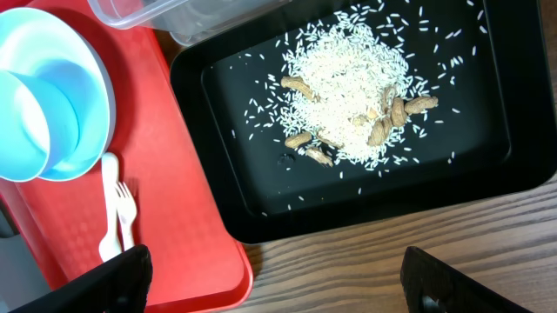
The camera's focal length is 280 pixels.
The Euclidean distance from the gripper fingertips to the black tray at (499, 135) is 24 centimetres.
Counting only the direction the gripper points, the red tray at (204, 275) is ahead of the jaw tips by 17 centimetres.
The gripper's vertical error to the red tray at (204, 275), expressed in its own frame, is 20 centimetres down.
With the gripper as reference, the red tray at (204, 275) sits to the left.
